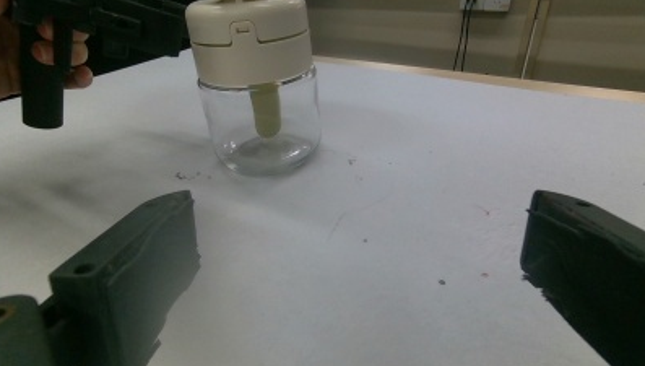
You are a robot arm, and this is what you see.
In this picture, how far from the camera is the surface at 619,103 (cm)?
Roughly 32.7 cm.
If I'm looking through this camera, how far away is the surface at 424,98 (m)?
Approximately 0.369 m.
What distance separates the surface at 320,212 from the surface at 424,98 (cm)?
Best guess: 21.2 cm.
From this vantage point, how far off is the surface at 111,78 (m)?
0.513 m, roughly.
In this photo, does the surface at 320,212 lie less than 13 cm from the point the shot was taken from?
Nope.
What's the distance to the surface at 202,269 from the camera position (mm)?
Somewhere near 188 mm.
